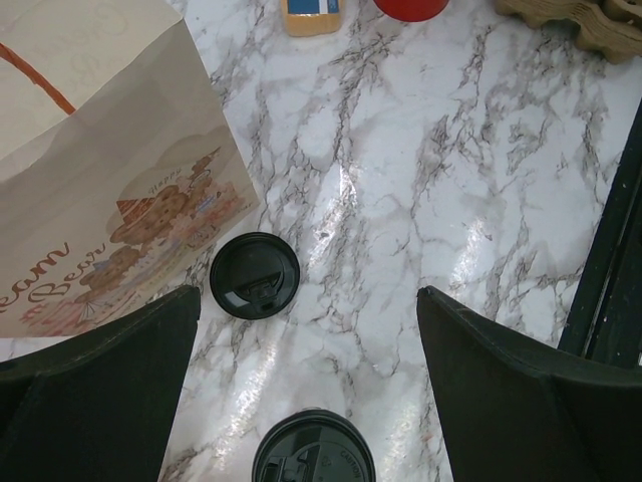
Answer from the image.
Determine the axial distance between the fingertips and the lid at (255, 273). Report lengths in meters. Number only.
0.162
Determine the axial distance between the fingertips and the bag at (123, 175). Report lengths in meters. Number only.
0.090
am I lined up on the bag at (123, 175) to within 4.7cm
Nope
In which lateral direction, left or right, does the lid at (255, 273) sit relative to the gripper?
left
